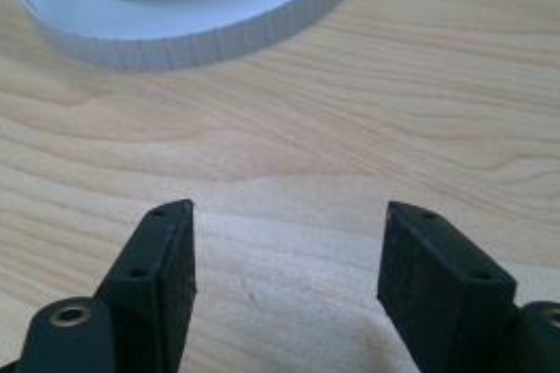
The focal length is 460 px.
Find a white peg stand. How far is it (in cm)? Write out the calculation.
Location: (185, 24)
Edges: (35, 19), (317, 19)
Size in pixels = 317 - 35 = 282 px
True size ~ 12.1 cm
Distance from the camera = focal length * true size / size in pixels = 460 * 12.1 / 282 = 19.7 cm
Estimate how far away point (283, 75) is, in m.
0.177
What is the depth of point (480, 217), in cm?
13.4
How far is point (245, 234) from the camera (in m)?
0.140
